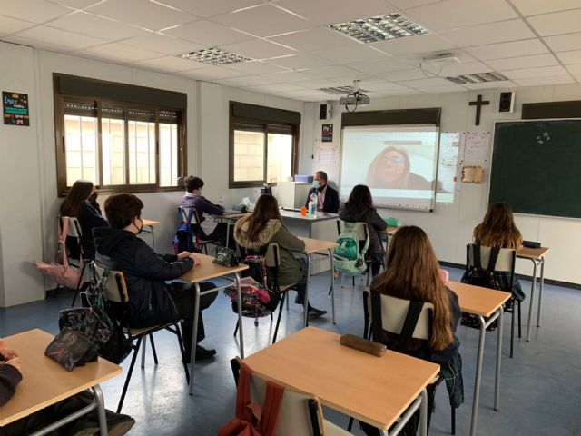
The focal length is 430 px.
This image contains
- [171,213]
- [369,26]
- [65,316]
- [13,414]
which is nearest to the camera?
[13,414]

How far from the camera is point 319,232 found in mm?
5391

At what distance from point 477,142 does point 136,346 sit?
17.6 feet

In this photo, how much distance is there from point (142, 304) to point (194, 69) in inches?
141

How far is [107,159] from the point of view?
523 centimetres

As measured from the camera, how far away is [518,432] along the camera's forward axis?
2486 mm

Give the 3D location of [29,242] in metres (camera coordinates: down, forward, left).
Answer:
(0.26, 4.47, 2.71)

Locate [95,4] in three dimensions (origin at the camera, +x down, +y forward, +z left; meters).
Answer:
(-1.51, 3.05, 1.38)

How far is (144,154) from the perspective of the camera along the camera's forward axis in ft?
18.5

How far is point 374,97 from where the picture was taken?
276 inches

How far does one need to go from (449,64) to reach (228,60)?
7.77 feet

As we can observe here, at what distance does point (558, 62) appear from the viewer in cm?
435

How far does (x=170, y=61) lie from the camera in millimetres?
4805

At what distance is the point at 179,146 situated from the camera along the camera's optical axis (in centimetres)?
597

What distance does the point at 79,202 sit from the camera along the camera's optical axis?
4.46m

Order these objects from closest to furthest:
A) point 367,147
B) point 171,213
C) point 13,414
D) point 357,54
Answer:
point 13,414 < point 357,54 < point 171,213 < point 367,147

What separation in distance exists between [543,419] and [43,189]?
15.8ft

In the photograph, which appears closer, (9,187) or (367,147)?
(9,187)

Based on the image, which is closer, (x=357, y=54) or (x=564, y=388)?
(x=564, y=388)

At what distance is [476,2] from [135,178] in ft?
14.1

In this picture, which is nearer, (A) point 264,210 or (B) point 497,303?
(B) point 497,303

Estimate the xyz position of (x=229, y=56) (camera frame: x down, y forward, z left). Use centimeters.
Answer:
(-172, 460, 65)

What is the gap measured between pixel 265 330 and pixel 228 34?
8.55 ft
